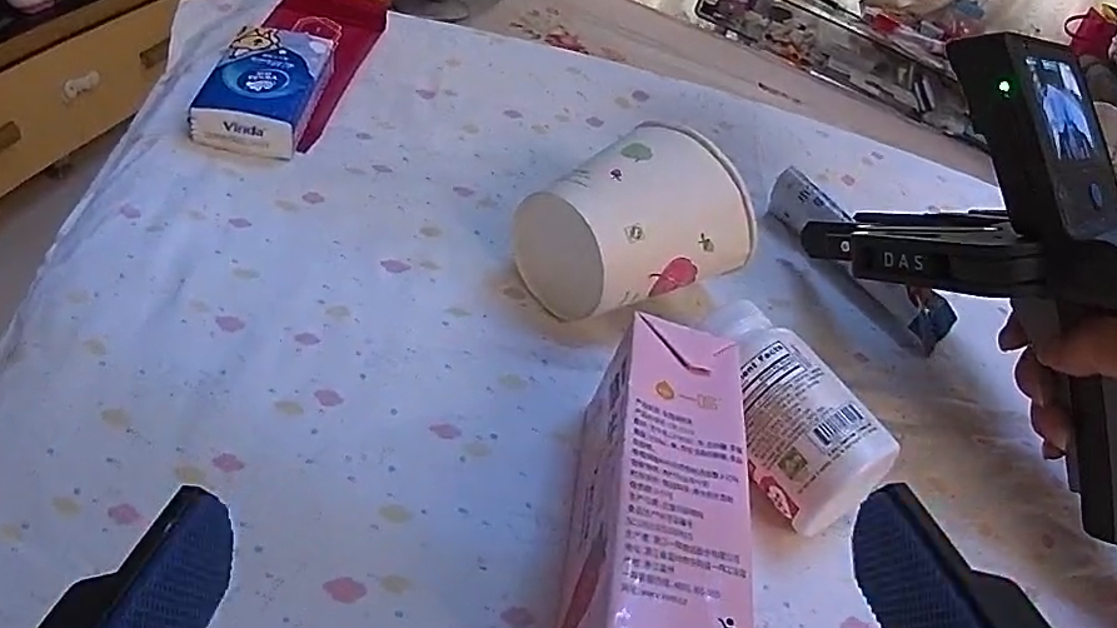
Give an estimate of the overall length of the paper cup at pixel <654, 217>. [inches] My estimate is 4.0in.
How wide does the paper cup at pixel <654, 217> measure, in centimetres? That'd be about 6.1cm.
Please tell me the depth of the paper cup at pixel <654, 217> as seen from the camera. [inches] 11.4in.
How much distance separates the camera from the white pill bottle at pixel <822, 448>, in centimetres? The depth is 23.1cm.
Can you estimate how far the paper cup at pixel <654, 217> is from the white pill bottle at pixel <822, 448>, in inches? Looks like 4.2in.
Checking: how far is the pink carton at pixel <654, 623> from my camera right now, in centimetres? It's 16.0cm away.
